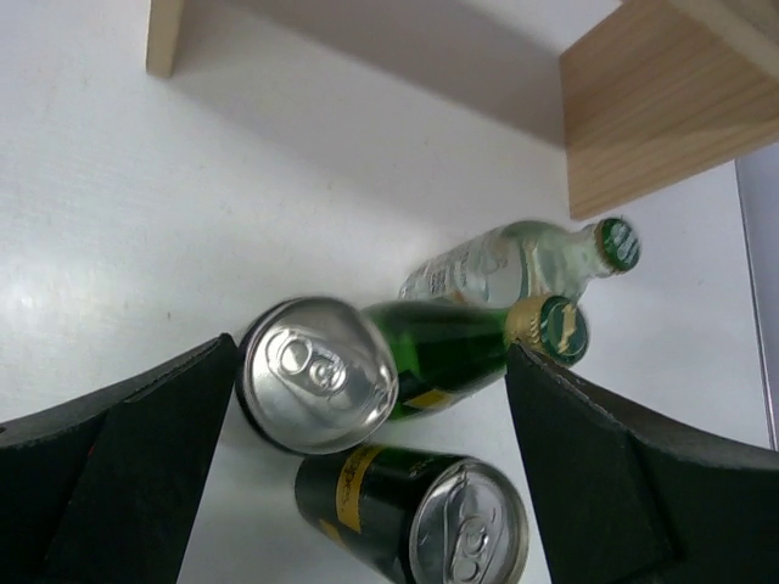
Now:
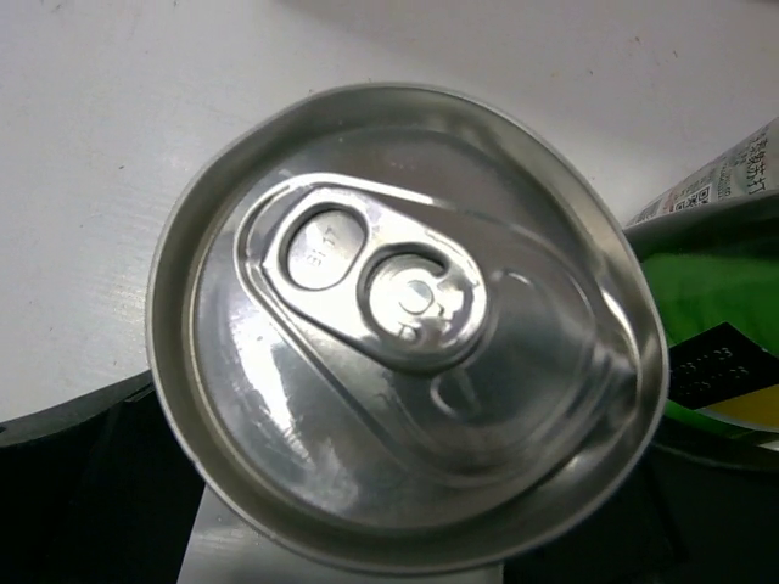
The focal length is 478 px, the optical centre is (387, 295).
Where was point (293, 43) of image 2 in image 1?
[187, 124]
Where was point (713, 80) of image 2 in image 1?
[469, 176]
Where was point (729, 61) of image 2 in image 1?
[479, 164]
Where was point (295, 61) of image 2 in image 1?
[189, 139]
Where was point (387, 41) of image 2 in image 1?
[259, 130]
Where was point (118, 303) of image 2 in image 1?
[54, 326]
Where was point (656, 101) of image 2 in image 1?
[435, 188]
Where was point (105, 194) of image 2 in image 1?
[35, 239]
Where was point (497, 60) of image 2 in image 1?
[335, 150]
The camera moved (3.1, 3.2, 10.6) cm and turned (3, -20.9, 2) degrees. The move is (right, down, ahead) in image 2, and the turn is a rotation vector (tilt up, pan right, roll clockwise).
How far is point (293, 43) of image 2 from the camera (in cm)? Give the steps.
Same point in image 1: (187, 124)
Lens distortion: small
Without the rotation = (187, 124) rotated by (-3, 20.9, -2) degrees = (369, 168)
Parallax in y = 168 - 43 = 125 px
Pixels from centre = 168 - 295 = -127 px
Depth = (focal length × move down - pixels from centre × move ahead) / parallax = (478 × 3.2 - (-127) × 10.6) / 125 = (1529.6 - (-1346.2)) / 125 = 2875.8 / 125 = 23.0 cm
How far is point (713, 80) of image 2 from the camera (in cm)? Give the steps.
Same point in image 1: (469, 176)
Lens distortion: small
Without the rotation = (469, 176) rotated by (-3, 20.9, -2) degrees = (663, 181)
Parallax in y = 181 - 80 = 101 px
Pixels from centre = 181 - 295 = -114 px
Depth = (focal length × move down - pixels from centre × move ahead) / parallax = (478 × 3.2 - (-114) × 10.6) / 101 = (1529.6 - (-1208.4)) / 101 = 2738 / 101 = 27.1 cm
